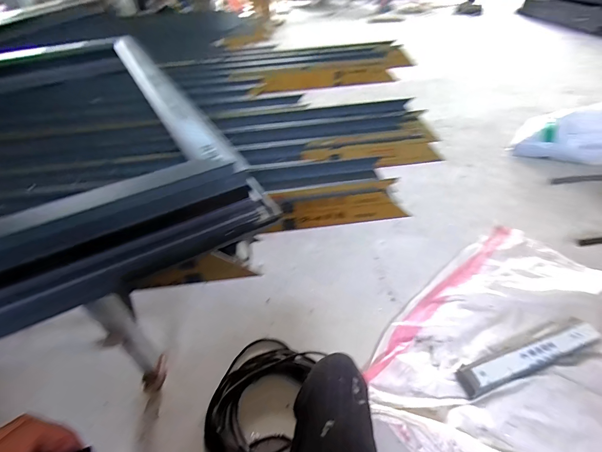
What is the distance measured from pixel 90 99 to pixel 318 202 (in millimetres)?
745

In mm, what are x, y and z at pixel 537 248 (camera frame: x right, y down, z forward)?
(1021, 96, 1355)

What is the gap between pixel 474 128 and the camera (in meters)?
2.282

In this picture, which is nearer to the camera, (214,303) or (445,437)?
(445,437)

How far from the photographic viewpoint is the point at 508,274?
1293mm

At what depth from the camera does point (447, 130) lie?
2288mm

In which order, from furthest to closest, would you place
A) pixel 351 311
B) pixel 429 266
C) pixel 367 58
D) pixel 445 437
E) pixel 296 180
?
pixel 429 266, pixel 351 311, pixel 367 58, pixel 445 437, pixel 296 180

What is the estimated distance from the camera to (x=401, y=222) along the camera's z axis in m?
1.530

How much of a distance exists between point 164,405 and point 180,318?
0.304m

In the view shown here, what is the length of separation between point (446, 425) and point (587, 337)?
0.565m

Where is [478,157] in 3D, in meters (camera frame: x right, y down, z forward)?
(1.100, -0.424, 1.945)

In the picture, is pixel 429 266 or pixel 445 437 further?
pixel 429 266

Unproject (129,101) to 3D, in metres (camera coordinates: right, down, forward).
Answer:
(-0.474, -0.342, 0.864)

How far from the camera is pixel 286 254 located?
139.1cm

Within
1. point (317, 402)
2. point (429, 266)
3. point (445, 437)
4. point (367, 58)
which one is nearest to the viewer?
point (317, 402)

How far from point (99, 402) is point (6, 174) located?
0.713m

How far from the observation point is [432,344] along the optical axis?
3.557 feet

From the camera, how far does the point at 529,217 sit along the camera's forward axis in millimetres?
1468

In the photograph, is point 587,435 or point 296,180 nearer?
point 296,180

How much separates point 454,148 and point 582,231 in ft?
2.930

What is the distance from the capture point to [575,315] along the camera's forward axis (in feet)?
3.662

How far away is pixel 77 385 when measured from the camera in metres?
0.857

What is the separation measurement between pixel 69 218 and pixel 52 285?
69 mm
